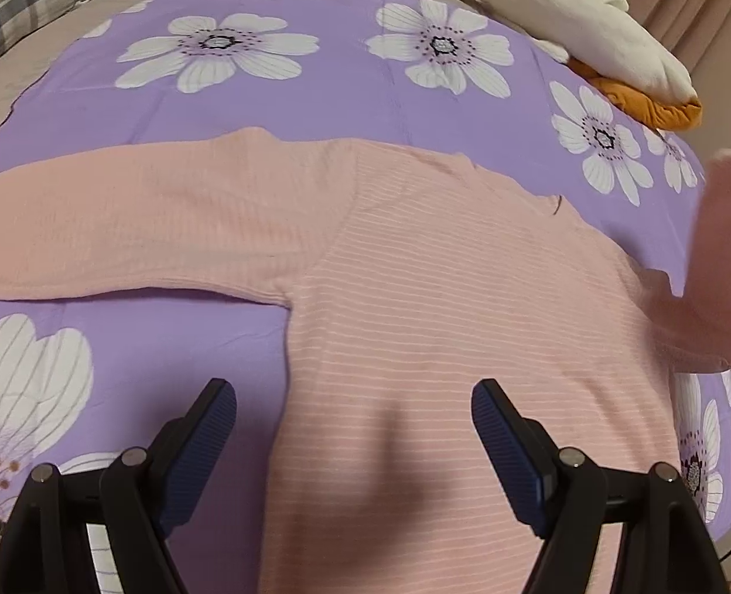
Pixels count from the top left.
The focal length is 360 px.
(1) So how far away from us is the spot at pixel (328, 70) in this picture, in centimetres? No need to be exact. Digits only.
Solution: 34
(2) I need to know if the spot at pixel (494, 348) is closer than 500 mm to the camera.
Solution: yes
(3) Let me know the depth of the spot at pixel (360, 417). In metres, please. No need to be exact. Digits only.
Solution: 0.17
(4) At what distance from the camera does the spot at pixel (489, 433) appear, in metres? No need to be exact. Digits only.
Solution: 0.10
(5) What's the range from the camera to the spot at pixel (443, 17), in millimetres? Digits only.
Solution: 432
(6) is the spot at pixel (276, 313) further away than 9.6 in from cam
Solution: no
